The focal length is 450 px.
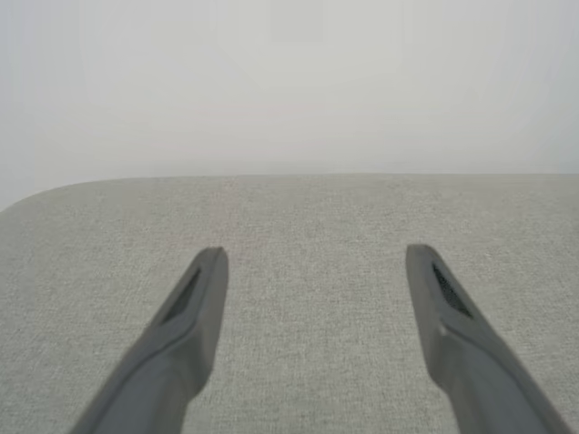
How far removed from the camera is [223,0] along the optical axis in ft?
1.694

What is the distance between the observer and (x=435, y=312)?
80 mm

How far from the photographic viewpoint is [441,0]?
513mm

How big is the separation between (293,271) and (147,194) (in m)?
0.213

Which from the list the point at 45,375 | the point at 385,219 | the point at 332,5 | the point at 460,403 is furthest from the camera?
the point at 332,5

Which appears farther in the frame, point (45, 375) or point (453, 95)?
point (453, 95)

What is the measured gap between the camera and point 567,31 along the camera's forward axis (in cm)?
53.1

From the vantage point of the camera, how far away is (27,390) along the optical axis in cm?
27.1

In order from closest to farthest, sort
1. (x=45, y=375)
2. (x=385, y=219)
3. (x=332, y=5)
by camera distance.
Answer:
1. (x=45, y=375)
2. (x=385, y=219)
3. (x=332, y=5)

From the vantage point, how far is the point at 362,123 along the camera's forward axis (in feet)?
1.980

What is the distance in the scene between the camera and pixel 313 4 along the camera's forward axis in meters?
0.517

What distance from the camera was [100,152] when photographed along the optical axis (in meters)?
0.633

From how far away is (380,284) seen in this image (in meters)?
0.310

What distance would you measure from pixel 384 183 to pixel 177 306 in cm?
38.1

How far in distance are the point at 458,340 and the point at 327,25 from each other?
0.524 metres

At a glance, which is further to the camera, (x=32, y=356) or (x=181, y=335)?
(x=32, y=356)

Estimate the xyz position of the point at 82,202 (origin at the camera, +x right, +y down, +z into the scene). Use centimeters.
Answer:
(-20.9, -1.5, 46.8)

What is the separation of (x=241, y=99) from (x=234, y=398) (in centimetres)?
42.3

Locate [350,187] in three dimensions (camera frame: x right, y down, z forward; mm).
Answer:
(60, -29, 442)

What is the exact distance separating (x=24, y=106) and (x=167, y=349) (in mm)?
637

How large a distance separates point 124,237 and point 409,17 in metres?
0.409

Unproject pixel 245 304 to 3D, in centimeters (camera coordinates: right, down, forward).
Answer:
(-2.9, 5.8, 30.7)

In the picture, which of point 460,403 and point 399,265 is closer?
point 460,403
